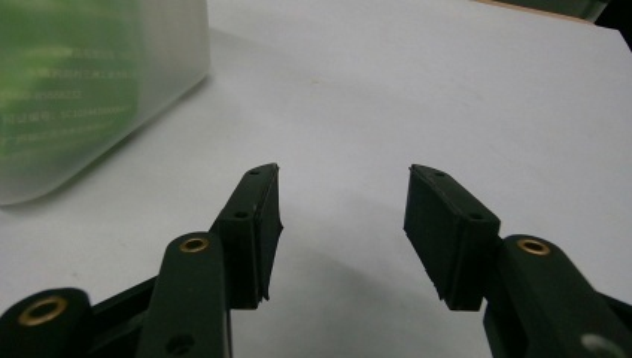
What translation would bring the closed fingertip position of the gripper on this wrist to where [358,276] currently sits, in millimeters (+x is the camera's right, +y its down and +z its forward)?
(7, 30, 10)

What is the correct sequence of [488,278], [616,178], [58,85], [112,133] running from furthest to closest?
[616,178], [112,133], [58,85], [488,278]

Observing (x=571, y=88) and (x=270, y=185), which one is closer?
(x=270, y=185)

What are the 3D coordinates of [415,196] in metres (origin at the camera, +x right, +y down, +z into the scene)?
(0.030, 0.005, 0.096)

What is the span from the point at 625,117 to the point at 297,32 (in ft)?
0.743

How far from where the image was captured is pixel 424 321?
11.3 centimetres

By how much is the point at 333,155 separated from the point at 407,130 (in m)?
0.048

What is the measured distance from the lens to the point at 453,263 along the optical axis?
7.4 cm

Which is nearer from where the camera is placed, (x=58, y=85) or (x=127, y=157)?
(x=58, y=85)

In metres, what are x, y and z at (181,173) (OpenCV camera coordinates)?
(-0.062, -0.002, 0.148)

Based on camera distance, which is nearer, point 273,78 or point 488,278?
point 488,278

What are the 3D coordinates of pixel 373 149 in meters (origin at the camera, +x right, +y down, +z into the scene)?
(0.030, -0.015, 0.168)

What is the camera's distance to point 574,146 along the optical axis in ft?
0.598

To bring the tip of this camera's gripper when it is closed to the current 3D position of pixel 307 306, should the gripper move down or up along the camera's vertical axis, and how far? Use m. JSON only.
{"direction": "down", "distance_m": 0.038}

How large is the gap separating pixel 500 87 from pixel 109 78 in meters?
0.226

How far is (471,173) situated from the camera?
162 mm

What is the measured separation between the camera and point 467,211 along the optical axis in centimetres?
7.3

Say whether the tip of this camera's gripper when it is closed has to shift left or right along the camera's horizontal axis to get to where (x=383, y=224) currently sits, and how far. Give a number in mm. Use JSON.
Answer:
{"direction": "right", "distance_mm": 20}

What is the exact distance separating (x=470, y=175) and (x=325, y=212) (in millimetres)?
78

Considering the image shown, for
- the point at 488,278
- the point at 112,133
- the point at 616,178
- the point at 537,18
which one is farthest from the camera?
the point at 537,18

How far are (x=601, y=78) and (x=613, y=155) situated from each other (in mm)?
92

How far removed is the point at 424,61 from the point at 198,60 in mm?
152

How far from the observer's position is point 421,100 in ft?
0.654

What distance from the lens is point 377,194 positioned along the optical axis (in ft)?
0.488

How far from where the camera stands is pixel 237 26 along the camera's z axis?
0.806 feet

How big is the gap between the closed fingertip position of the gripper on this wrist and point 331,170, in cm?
4.5

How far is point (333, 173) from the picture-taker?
0.155 meters
